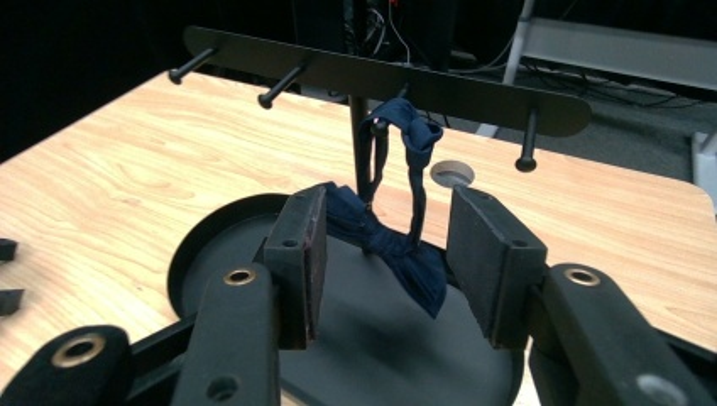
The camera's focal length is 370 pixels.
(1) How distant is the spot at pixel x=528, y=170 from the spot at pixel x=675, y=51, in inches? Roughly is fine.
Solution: I get 59 inches.
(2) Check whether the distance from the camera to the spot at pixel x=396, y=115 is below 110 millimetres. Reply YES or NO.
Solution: NO
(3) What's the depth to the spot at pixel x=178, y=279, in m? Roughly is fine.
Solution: Somewhere near 0.33 metres.
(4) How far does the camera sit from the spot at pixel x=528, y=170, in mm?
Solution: Maybe 158 millimetres.
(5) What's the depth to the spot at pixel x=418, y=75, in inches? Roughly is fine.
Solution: Maybe 7 inches.
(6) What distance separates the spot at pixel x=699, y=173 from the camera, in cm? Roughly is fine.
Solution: Approximately 123 centimetres.
